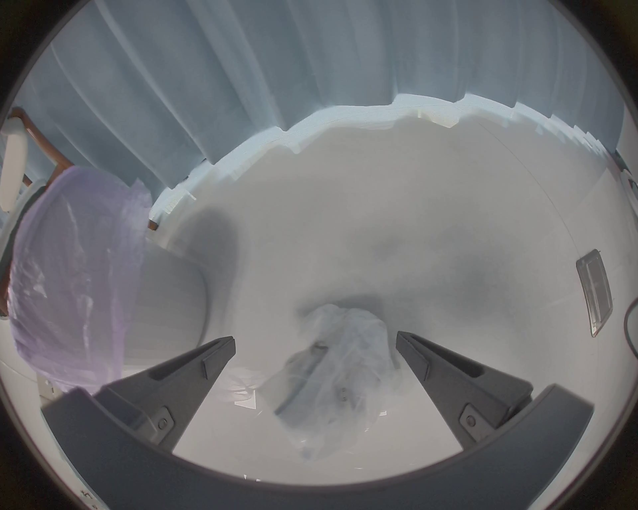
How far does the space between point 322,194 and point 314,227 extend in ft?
0.198

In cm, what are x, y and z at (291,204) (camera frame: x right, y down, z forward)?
(-4.2, -8.0, 26.2)

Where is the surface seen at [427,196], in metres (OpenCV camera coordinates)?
(0.138, -0.074, 0.187)

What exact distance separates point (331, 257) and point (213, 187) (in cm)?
39.3

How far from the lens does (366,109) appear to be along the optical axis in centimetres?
31.6

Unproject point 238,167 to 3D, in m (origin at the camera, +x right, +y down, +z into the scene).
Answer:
(-0.204, -0.224, 0.388)

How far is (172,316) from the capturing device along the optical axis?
160 millimetres

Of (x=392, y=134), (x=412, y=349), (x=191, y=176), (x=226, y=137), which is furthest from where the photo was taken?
(x=191, y=176)

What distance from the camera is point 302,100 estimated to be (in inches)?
12.24

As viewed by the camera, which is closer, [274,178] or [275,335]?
[275,335]

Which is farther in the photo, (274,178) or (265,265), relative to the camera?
(274,178)

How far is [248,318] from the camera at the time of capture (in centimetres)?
20.0

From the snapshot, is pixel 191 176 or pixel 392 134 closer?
pixel 392 134

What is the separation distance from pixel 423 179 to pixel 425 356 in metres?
0.223

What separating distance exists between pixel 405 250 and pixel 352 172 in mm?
150

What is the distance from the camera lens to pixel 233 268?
0.243 metres

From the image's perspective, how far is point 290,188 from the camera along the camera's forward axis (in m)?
0.281

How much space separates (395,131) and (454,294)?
29.8cm

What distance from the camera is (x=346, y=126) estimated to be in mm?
319

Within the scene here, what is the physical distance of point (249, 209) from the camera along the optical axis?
0.964 feet

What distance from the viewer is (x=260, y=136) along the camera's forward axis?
0.404 meters

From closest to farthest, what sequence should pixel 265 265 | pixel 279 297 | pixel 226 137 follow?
pixel 279 297
pixel 265 265
pixel 226 137

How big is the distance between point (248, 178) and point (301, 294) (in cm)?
29.6
